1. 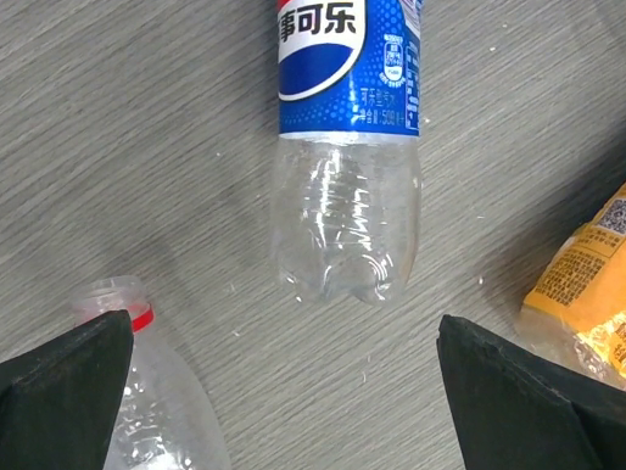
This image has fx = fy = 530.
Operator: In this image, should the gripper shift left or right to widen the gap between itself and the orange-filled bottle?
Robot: left
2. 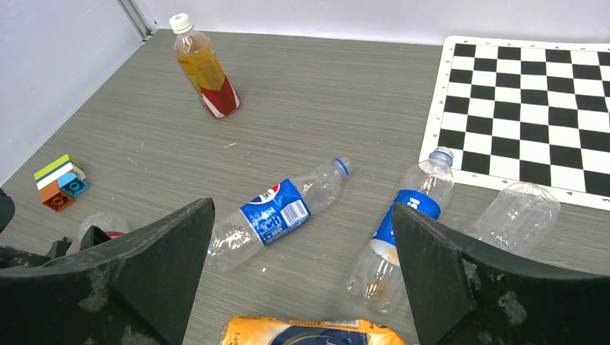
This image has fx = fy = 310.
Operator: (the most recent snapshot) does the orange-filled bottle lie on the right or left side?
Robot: left
